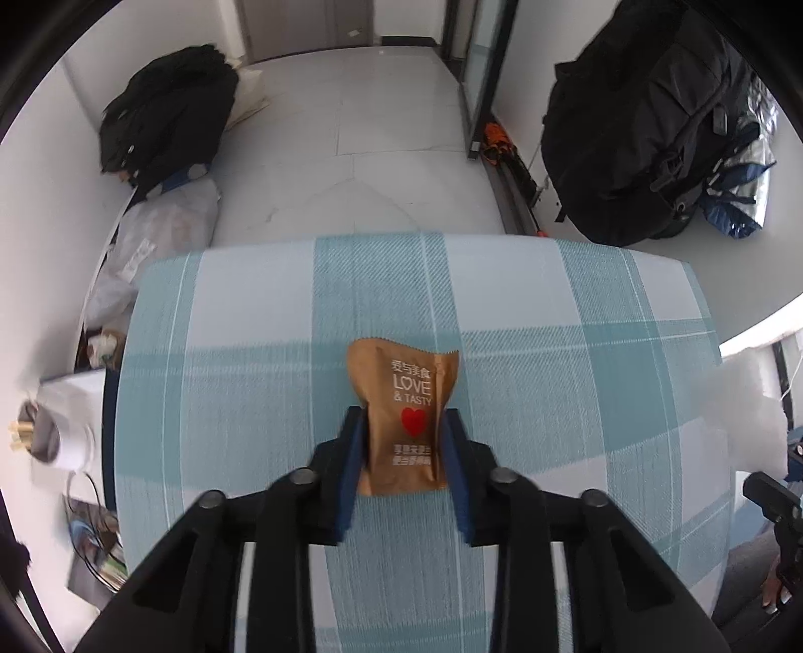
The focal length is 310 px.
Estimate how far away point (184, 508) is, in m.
0.11
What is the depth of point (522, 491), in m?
0.07
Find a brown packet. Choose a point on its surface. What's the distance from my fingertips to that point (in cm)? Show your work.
Where the fingertips would meet: at (399, 423), depth ~ 13.1 cm
Brown packet: at (405, 386), depth ~ 12.3 cm
Ahead = object depth - fingertip depth = 12.3 - 13.1 = -0.8 cm
Right of the fingertips ~ 0.2 cm
Down from the fingertips ~ -1.7 cm
Distance = sqrt(ahead**2 + right**2 + down**2) = sqrt((-0.8)**2 + 0.2**2 + (-1.7)**2) = 1.9 cm
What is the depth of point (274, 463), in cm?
12.4
